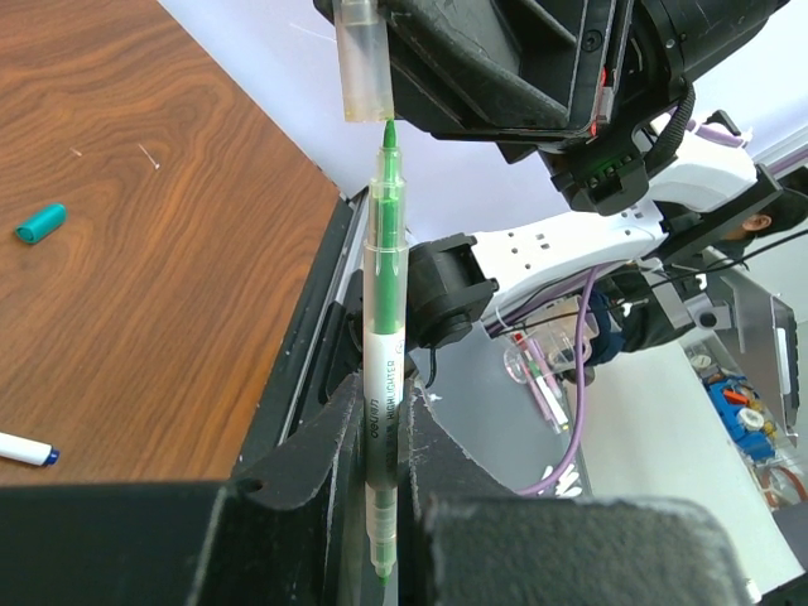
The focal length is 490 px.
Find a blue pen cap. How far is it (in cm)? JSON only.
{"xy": [52, 215], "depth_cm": 30.2}
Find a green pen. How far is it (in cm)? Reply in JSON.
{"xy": [385, 251], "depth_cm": 9.9}
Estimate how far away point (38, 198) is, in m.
0.311
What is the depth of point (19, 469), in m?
0.235
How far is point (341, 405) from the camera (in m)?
0.111
